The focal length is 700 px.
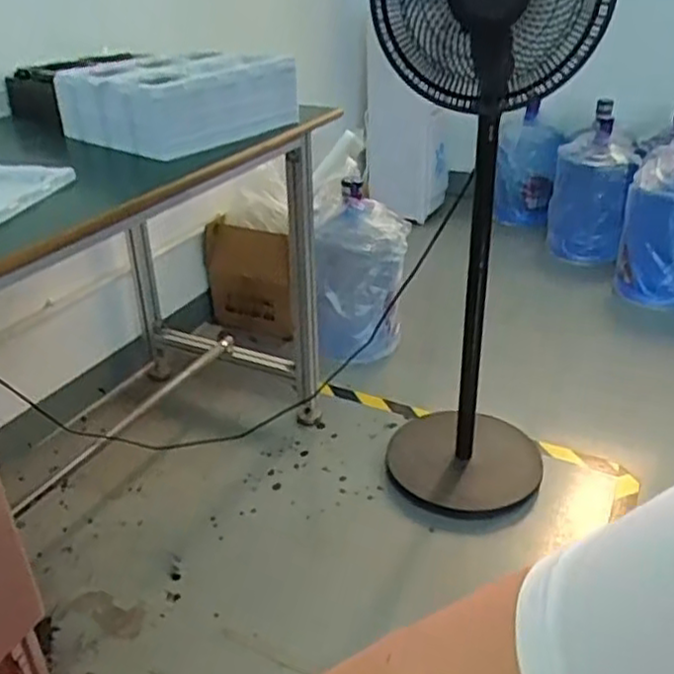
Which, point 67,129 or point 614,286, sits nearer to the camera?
point 67,129

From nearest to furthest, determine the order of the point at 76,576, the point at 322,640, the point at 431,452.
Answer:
the point at 322,640 → the point at 76,576 → the point at 431,452

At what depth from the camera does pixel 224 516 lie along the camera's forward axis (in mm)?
1454

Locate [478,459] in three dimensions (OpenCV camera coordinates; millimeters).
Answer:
(297, 255, 1472)

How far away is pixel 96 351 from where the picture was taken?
1803mm

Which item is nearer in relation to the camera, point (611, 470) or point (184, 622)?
point (184, 622)

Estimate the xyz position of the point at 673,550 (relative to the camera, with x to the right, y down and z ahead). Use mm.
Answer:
(109, 69, 228)

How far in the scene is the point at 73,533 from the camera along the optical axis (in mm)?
1421

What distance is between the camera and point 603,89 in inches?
88.01

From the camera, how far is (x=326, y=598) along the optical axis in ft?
4.179

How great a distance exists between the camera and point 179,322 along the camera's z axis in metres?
2.200

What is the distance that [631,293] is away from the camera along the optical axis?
2.172 metres

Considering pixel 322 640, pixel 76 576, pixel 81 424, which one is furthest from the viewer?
pixel 81 424

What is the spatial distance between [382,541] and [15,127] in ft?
3.572

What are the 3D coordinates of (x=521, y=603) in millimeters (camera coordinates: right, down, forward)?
(68, 98, 259)

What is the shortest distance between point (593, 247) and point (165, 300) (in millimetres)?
1392

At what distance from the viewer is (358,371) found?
197.6 cm

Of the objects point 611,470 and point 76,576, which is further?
point 611,470

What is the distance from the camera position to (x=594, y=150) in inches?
92.00

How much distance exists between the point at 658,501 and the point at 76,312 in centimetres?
165.4

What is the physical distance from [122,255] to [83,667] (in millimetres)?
887

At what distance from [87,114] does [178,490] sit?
79.4 centimetres

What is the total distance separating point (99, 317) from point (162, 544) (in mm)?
640
